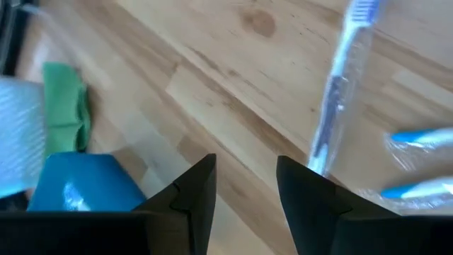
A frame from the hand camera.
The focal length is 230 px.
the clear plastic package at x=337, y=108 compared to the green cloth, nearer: the clear plastic package
